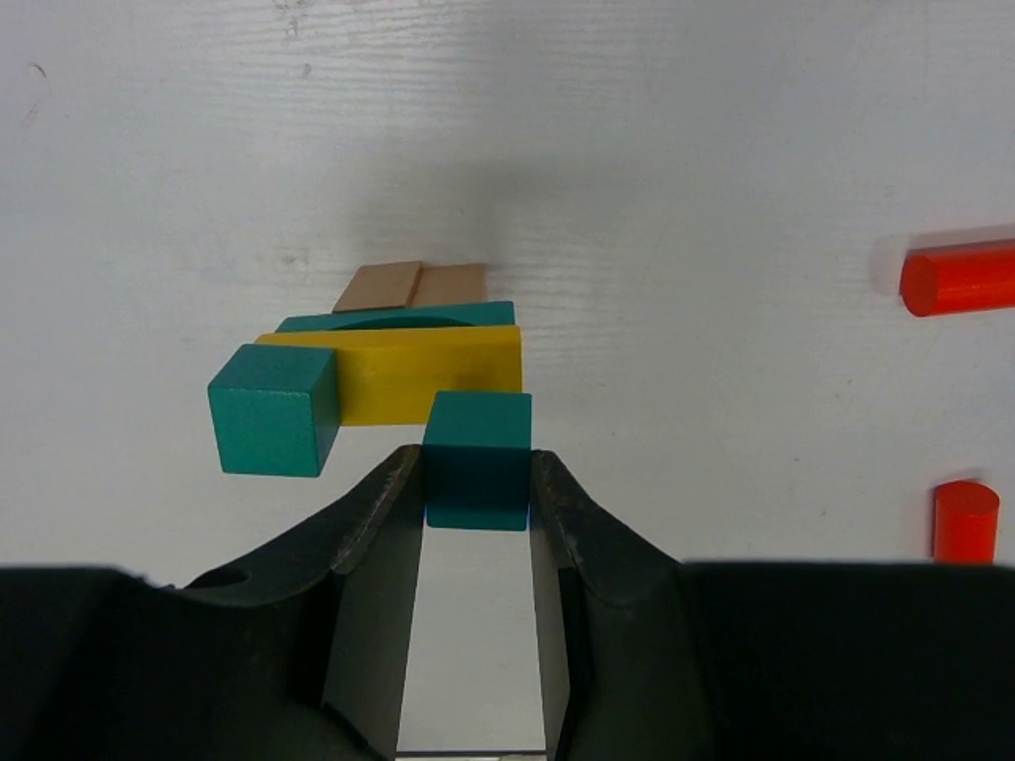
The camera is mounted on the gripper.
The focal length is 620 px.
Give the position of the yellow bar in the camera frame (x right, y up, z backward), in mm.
(-22, 3, -170)

